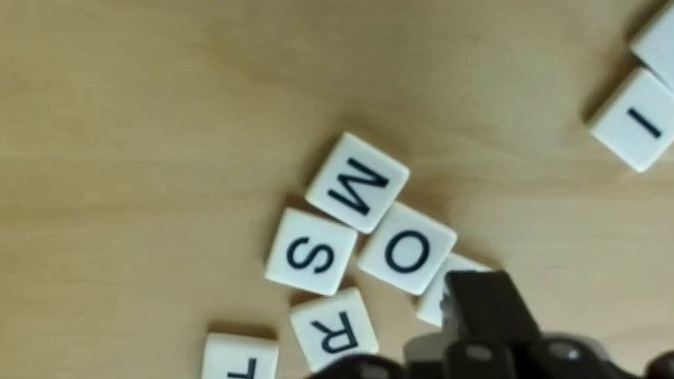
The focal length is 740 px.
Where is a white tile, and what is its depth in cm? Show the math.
Pixel: (359, 180)
Endpoints: (337, 218), (378, 149)
Size in pixels = sqrt((378 - 337)**2 + (218 - 149)**2) = 80 px
Real size ~ 1.9 cm
Distance = focal length * real size / size in pixels = 740 * 1.9 / 80 = 17.6 cm
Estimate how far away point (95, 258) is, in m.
0.18
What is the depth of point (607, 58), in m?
0.17
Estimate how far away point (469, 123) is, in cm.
17.2
